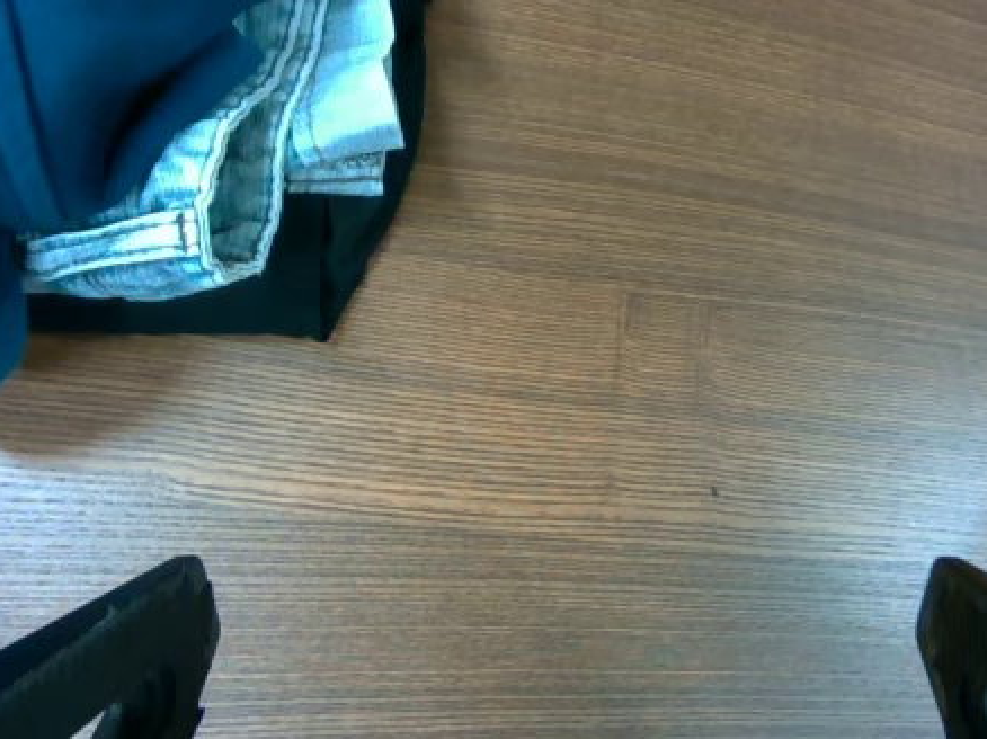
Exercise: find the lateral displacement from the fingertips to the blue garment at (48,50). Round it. Left 12 cm
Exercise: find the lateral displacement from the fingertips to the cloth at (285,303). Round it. Left 10 cm
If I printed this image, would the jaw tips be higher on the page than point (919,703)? Yes
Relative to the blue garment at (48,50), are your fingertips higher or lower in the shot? Lower
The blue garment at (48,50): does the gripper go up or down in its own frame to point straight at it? Up
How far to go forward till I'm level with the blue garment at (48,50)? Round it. Approx. 10 cm
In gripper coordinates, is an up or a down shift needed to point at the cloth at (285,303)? Down
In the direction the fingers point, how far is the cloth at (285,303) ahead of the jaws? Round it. Approx. 16 cm
